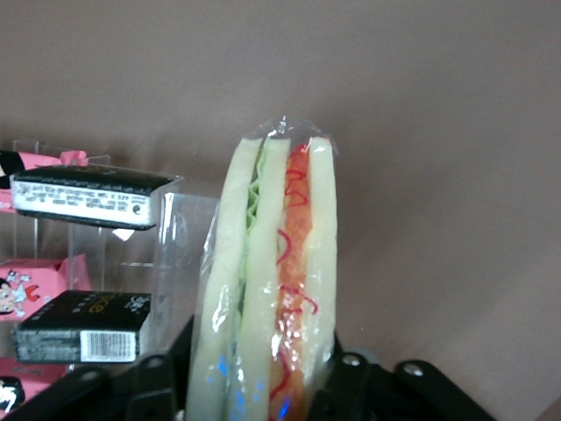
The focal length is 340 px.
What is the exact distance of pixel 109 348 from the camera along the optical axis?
0.668 feet

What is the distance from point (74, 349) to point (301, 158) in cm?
18.0

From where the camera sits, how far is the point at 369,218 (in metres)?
0.34

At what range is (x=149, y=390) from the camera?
0.09 m

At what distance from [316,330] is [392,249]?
0.26 meters

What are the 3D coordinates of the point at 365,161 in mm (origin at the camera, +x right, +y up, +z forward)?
(79, 48, 331)

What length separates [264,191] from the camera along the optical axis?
0.456 ft

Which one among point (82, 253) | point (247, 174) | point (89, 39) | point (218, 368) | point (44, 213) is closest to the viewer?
point (218, 368)

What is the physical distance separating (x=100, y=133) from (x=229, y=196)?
0.24m

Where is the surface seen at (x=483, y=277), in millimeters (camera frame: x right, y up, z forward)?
(214, -71, 360)

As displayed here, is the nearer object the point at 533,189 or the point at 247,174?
the point at 247,174

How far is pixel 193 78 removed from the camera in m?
0.31

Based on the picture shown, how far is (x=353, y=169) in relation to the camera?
1.090 feet

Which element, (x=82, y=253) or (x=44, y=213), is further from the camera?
(x=82, y=253)

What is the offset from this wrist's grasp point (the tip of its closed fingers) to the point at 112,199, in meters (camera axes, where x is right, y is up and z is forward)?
(-0.086, 0.060, 0.032)

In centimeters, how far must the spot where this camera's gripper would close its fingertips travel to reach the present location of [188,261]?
7.6

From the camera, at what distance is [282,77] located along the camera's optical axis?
12.31 inches

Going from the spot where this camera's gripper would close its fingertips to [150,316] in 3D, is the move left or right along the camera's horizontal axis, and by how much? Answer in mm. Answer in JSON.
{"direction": "left", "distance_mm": 77}

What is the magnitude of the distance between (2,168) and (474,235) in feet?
1.40

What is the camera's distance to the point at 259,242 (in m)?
0.12

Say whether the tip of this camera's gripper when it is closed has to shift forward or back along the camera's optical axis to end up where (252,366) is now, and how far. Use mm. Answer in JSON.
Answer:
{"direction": "back", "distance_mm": 49}

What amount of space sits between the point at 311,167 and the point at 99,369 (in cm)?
10.6

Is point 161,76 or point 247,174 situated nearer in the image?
point 247,174

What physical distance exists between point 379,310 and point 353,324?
0.03 metres

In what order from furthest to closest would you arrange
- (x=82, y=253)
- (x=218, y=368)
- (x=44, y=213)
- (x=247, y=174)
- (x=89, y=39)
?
(x=82, y=253), (x=89, y=39), (x=44, y=213), (x=247, y=174), (x=218, y=368)

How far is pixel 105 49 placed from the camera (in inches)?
11.90

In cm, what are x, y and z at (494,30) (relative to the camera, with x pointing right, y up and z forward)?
(19.6, 16.8, 31.1)
